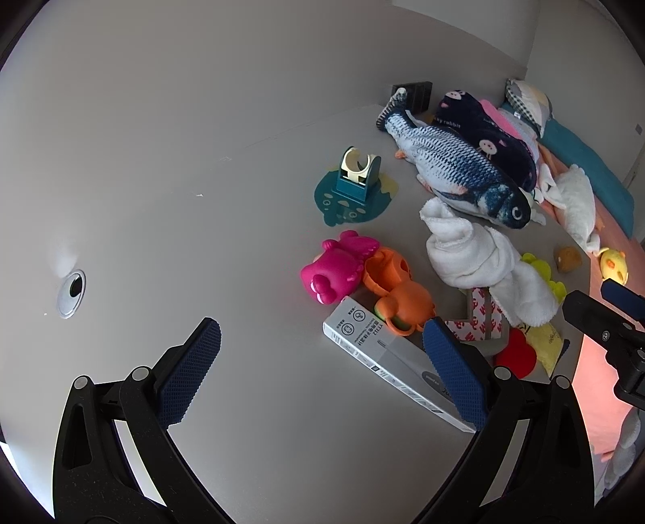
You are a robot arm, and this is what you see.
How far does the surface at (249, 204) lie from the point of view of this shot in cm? 25.0cm
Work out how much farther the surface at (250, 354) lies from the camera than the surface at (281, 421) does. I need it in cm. 2.6cm
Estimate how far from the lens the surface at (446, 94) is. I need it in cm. 46.4cm
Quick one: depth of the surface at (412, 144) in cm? 27.1cm
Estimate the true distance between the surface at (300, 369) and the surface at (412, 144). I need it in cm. 27.4cm
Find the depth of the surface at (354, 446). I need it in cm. 13.2cm
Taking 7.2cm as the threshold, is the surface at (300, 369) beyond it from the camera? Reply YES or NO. YES
